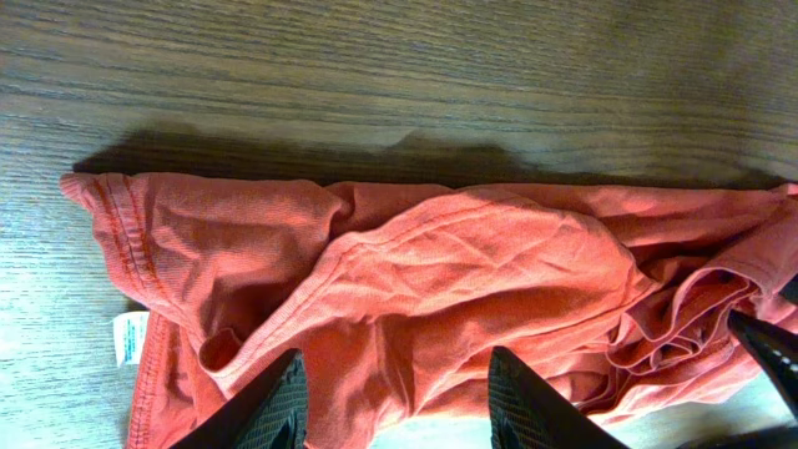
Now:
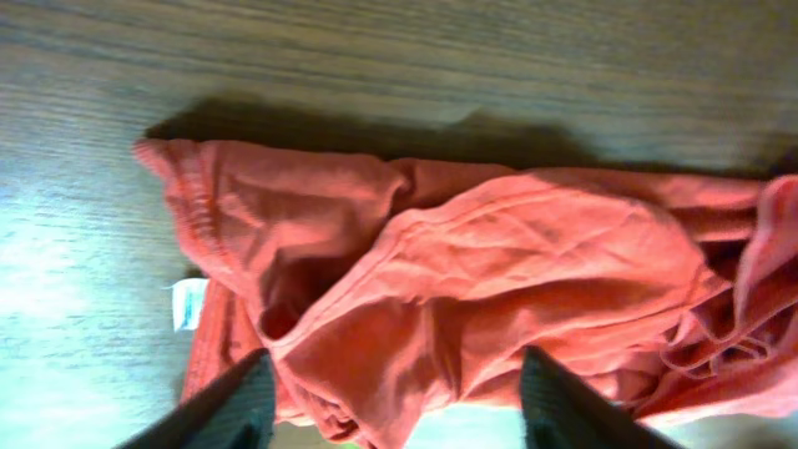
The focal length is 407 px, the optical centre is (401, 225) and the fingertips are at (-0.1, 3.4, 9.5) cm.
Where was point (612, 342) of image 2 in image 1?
[559, 346]
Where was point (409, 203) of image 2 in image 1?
[348, 227]
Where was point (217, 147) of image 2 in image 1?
[148, 180]
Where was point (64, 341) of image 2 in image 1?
out of view
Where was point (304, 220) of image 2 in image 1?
[242, 248]
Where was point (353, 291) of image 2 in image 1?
[296, 315]
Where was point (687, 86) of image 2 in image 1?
[606, 105]
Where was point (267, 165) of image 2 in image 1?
[201, 195]
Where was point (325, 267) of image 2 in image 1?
[266, 294]
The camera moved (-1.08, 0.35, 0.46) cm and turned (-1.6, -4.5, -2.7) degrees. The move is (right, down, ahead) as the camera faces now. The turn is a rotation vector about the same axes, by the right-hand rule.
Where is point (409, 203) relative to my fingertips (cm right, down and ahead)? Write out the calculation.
Match in image 1: (348, 227)
Lens distortion: small
Corrected for the turn = (348, 227) rotated by (1.6, 4.5, 2.7) degrees = (380, 214)
Disparity in x = 380 - 409 = -29 px
Pixels from centre = 380 - 401 = -21 px
Depth = (focal length * move right - pixels from centre * move ahead) / disparity = (407 * (-1.08) - (-21) * 0.46) / (-29) = (-439.56 - (-9.66)) / (-29) = -429.9 / (-29) = 14.8 cm
Right of the camera = (x - centre x) * depth / focal length = (409 - 401) * 14.8 / 407 = 0.3 cm
Down from the camera = (y - centre y) * depth / focal length = (203 - 225) * 14.8 / 407 = -0.8 cm
Offset = (right, down, depth) - fingertips = (0.3, -0.8, 14.8) - (-0.1, 3.4, 9.5) = (0.4, -4.2, 5.3) cm
Between the fingers? no
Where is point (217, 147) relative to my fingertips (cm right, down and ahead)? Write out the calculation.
Match in image 1: (148, 180)
Lens distortion: small
Corrected for the turn = (148, 180) rotated by (1.6, 4.5, 2.7) degrees = (192, 160)
Disparity in x = 192 - 217 = -25 px
Pixels from centre = 192 - 401 = -209 px
Depth = (focal length * move right - pixels from centre * move ahead) / disparity = (407 * (-1.08) - (-209) * 0.46) / (-25) = (-439.56 - (-96.14)) / (-25) = -343.42 / (-25) = 13.7 cm
Right of the camera = (x - centre x) * depth / focal length = (217 - 401) * 13.7 / 407 = -6.2 cm
Down from the camera = (y - centre y) * depth / focal length = (147 - 225) * 13.7 / 407 = -2.6 cm
Offset = (right, down, depth) - fingertips = (-6.2, -2.6, 13.7) - (-0.1, 3.4, 9.5) = (-6.1, -6.0, 4.2) cm
Between the fingers? no
